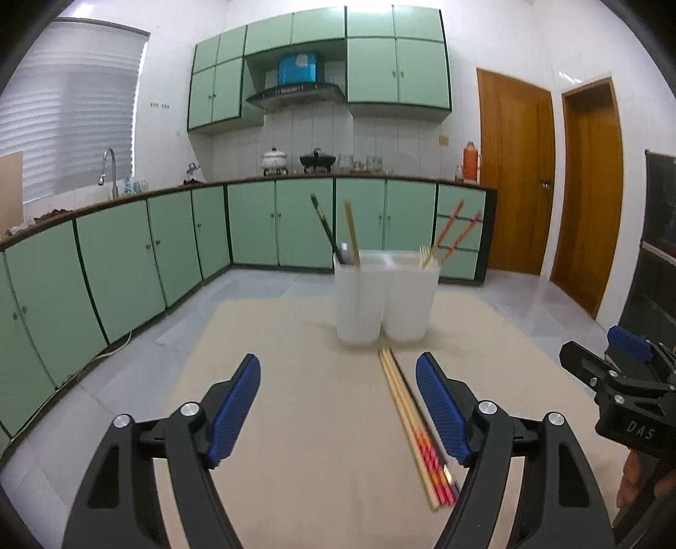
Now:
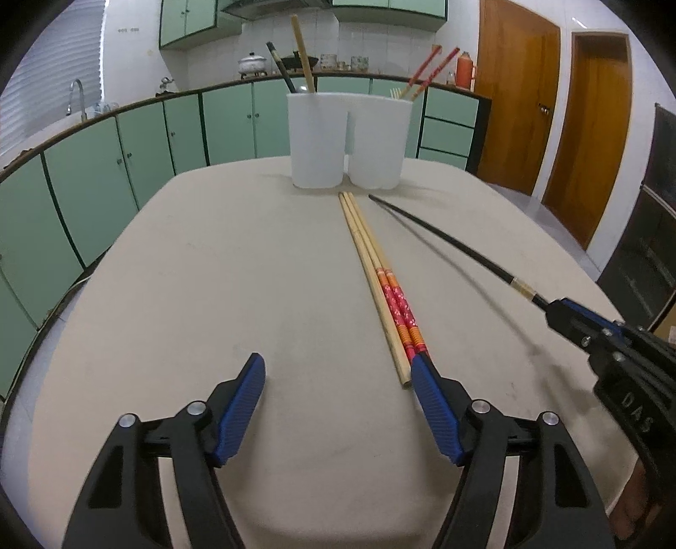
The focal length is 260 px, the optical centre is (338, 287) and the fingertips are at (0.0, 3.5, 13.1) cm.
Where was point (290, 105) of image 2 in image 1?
[337, 274]
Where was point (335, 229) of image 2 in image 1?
[380, 393]
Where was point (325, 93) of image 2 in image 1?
[367, 268]
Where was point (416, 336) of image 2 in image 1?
[443, 479]
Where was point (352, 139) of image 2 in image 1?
[390, 304]
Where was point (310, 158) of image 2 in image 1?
[355, 322]
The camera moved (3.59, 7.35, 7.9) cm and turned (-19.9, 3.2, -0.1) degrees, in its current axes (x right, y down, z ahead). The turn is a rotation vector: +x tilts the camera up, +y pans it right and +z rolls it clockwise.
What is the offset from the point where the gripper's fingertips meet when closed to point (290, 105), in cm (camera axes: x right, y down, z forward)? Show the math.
Same point in image 1: (337, 274)
Lens distortion: too large to triangulate
Estimated depth ~ 23.4 cm
Right of the camera ~ -5.4 cm
Down from the camera ~ -20.3 cm
From the fingertips = (right, down, depth) - fingertips = (-5.4, -20.3, 23.4) - (0.0, 3.5, 13.1) = (-5.4, -23.8, 10.3) cm
Between the fingers? no
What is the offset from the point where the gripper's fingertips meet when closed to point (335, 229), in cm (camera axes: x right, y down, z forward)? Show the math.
Same point in image 1: (380, 393)
Lens distortion: too large to triangulate
Estimated depth ~ 23.5 cm
Right of the camera ~ -0.2 cm
Down from the camera ~ -5.4 cm
From the fingertips = (right, down, depth) - fingertips = (-0.2, -5.4, 23.5) - (0.0, 3.5, 13.1) = (-0.2, -8.9, 10.4) cm
Between the fingers? no
